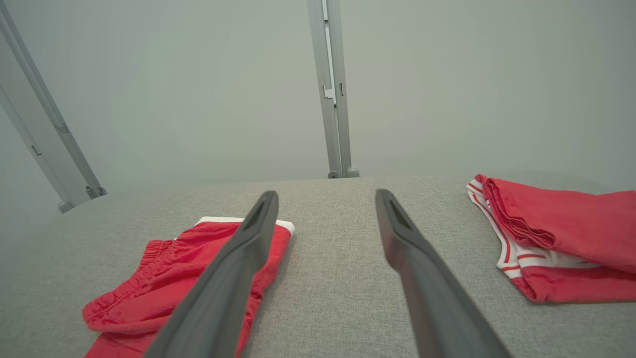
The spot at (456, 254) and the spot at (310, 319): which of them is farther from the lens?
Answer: the spot at (456, 254)
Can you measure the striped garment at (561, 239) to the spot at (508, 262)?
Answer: 2.0in
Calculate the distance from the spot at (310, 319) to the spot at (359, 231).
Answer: 4.9in
